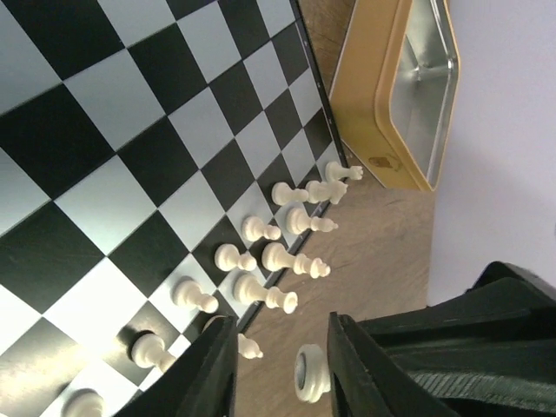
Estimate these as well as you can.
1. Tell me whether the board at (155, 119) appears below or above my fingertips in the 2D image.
above
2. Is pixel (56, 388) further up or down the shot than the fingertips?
down
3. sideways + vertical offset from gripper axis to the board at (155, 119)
left by 0.060 m, up by 0.044 m
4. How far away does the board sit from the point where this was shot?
0.159 m
